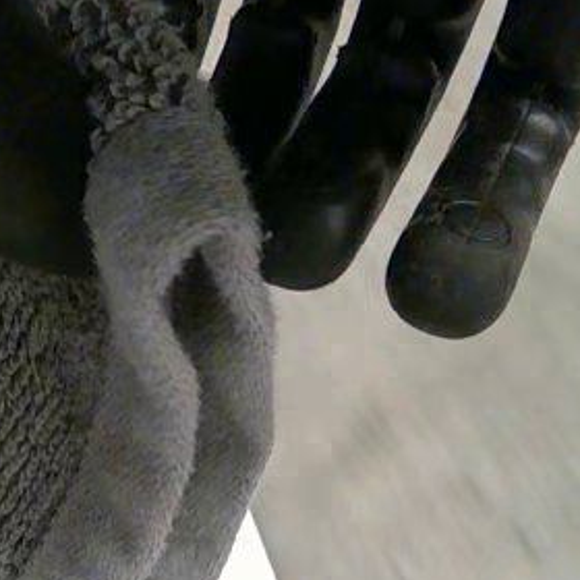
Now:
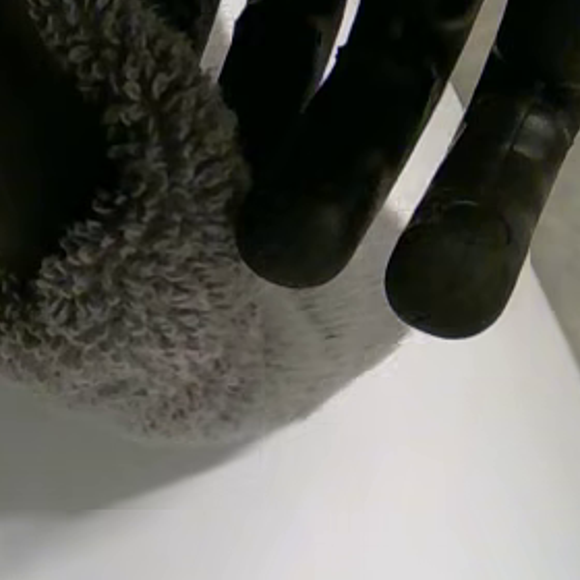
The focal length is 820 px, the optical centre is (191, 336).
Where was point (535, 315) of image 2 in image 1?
out of view
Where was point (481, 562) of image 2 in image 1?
out of view
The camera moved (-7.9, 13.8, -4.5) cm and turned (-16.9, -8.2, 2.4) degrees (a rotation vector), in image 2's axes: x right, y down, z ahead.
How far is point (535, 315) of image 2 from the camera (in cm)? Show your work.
Match in image 1: out of view, so can't triangulate
Estimated depth ≈ 58.4 cm
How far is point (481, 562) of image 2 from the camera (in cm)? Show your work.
Match in image 1: out of view, so can't triangulate
Estimated depth ≈ 40.4 cm
